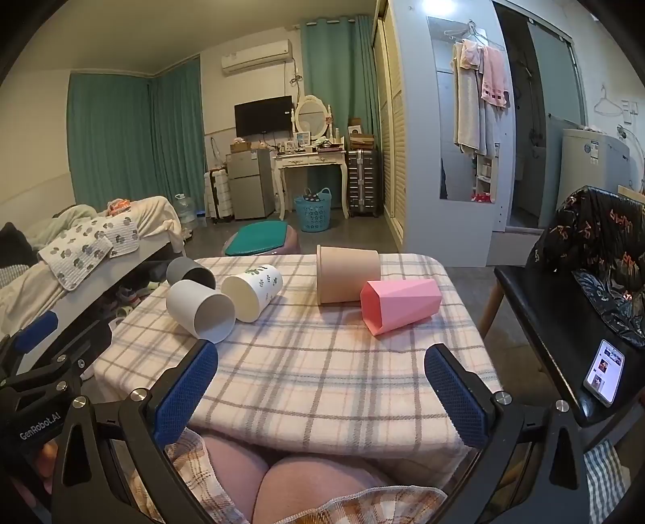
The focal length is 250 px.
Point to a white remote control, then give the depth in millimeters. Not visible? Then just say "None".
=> None
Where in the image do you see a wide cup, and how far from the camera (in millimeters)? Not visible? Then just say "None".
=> (346, 273), 331 mm
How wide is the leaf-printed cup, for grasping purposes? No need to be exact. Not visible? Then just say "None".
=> About 56 mm
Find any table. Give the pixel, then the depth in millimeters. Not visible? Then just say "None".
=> (282, 362), 273 mm
